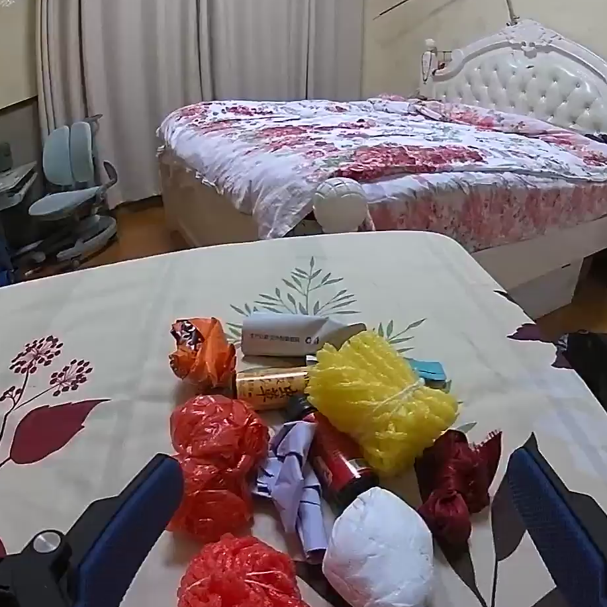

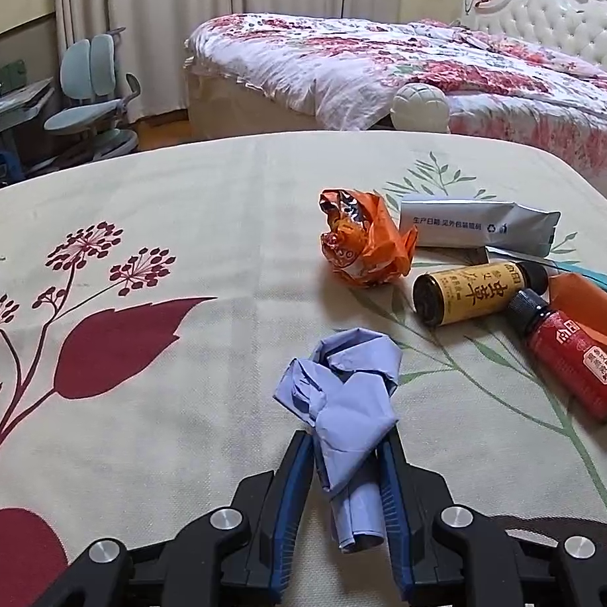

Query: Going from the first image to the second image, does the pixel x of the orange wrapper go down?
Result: no
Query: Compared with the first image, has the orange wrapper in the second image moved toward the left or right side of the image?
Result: right
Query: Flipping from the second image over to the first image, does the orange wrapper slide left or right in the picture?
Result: left
